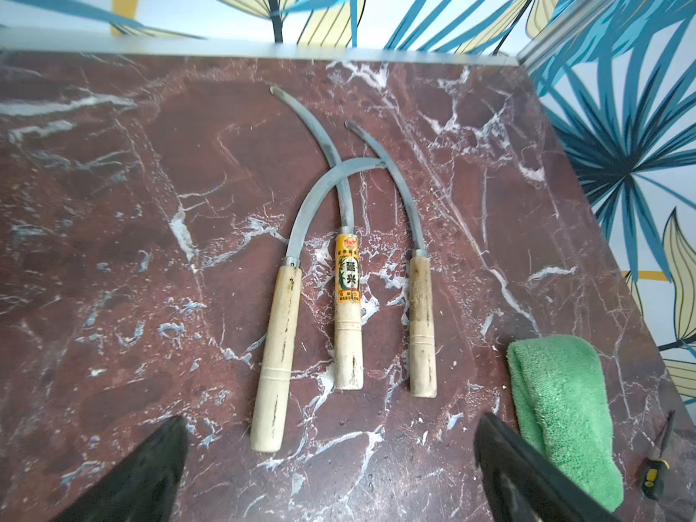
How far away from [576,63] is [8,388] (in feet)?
2.80

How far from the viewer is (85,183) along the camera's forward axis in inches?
8.10

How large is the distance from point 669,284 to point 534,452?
0.69m

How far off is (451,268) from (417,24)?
0.33 meters

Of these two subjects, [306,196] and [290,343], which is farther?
[306,196]

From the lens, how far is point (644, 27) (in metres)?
0.49

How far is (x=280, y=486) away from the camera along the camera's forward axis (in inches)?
8.59

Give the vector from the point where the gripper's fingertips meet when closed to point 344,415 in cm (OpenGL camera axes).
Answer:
(0.2, -7.5, -15.8)

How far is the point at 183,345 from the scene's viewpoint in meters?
0.21

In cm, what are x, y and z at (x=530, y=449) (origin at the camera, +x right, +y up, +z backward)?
(4.7, -4.6, -7.9)

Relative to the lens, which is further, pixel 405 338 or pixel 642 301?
pixel 642 301

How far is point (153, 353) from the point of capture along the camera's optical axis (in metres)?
0.20

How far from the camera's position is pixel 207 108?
26.4 centimetres

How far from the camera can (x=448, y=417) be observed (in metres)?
0.30

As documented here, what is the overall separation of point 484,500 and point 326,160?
0.36 metres

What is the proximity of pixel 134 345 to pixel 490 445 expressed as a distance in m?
0.22

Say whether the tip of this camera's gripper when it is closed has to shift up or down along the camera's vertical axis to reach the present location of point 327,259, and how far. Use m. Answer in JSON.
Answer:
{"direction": "up", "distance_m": 0.052}

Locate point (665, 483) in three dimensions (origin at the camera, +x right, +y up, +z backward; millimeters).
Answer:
(449, -296, -442)

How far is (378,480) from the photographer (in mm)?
253

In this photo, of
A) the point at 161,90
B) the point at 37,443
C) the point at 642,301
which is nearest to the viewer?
the point at 37,443

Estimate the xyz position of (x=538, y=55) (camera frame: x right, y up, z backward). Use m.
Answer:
(0.368, 0.374, -0.588)

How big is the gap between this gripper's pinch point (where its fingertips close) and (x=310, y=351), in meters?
0.16

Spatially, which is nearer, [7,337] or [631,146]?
[7,337]

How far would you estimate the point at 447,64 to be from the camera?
460mm

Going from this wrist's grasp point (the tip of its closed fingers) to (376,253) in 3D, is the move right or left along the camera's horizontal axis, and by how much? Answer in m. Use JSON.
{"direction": "right", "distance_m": 0.035}

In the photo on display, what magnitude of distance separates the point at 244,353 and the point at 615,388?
525 millimetres

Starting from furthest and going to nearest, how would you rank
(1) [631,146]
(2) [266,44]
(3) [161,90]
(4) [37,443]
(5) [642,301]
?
(5) [642,301] > (1) [631,146] > (2) [266,44] > (3) [161,90] > (4) [37,443]
